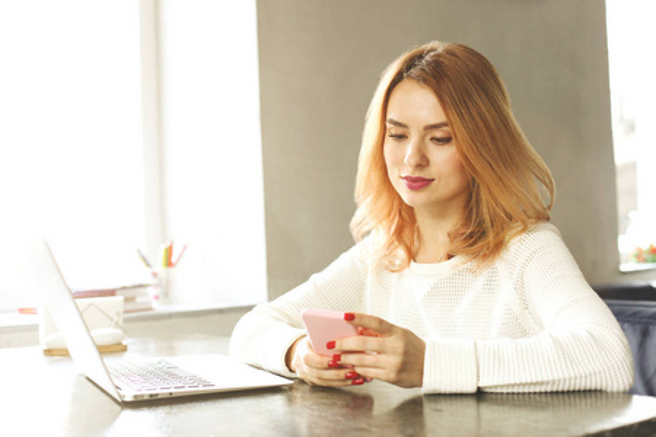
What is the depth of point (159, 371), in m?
1.089
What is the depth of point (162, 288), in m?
2.643
